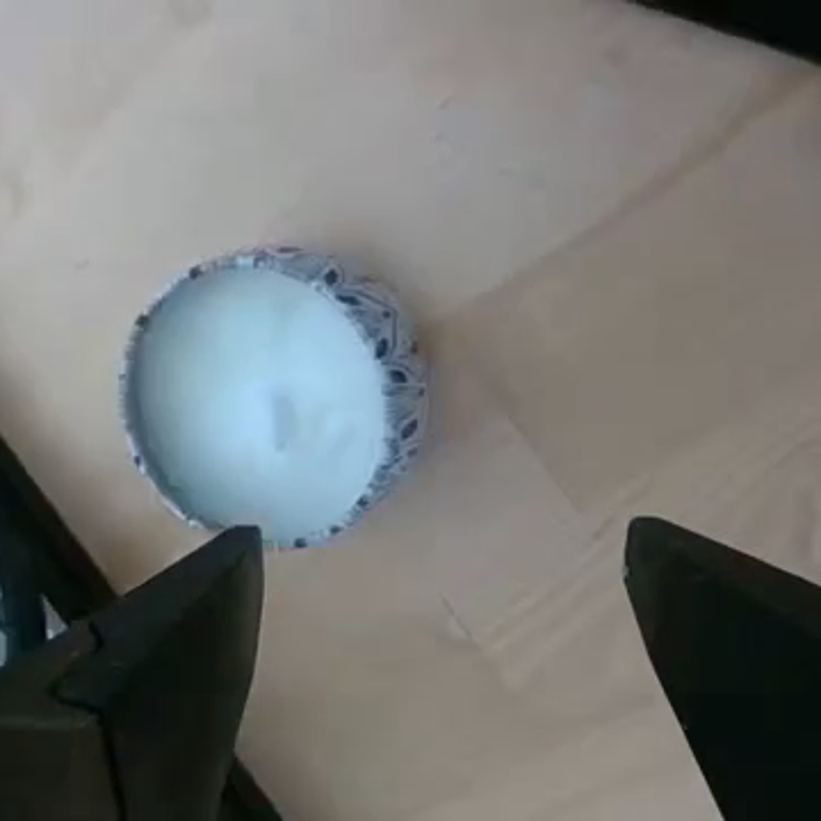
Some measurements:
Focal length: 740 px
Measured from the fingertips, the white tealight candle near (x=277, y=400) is 51 mm away.
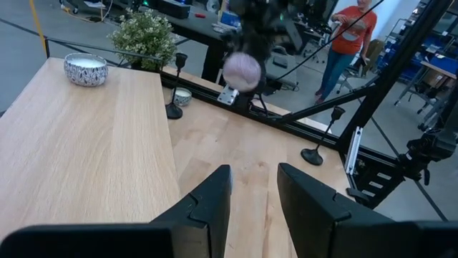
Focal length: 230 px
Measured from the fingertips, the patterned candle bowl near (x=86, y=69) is 360 mm away.
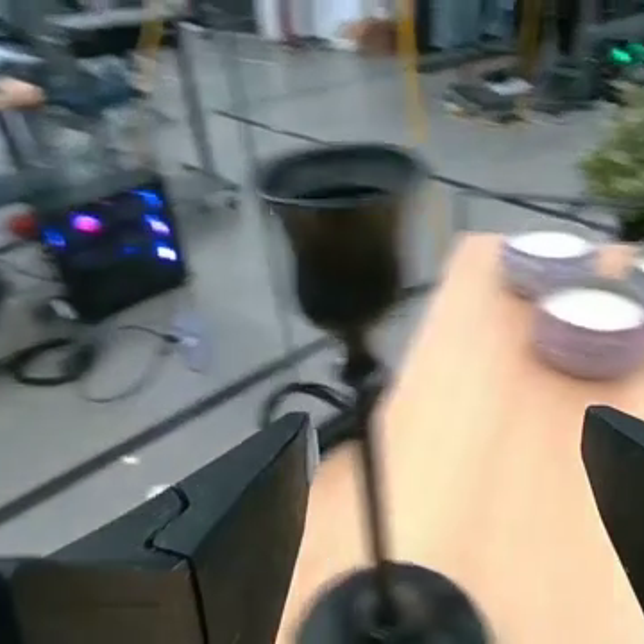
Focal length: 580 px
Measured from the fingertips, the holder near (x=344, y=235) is 41 mm away.
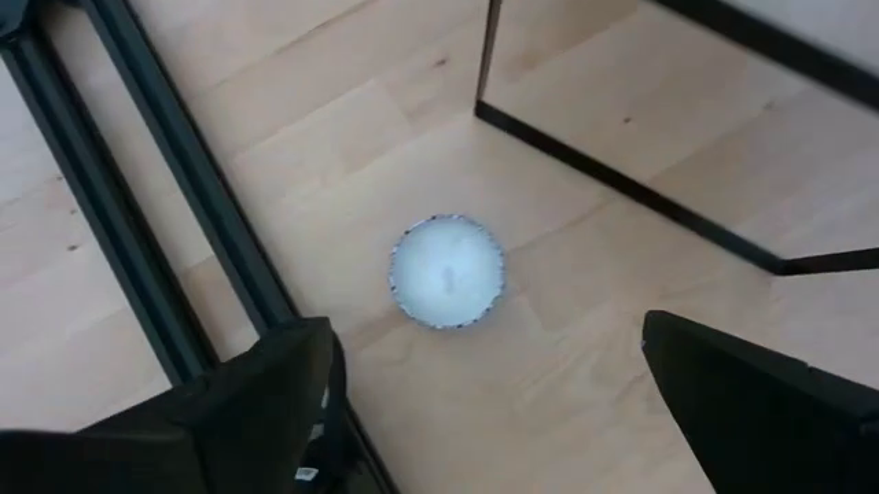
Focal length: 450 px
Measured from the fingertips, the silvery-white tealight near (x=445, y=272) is 115 mm away.
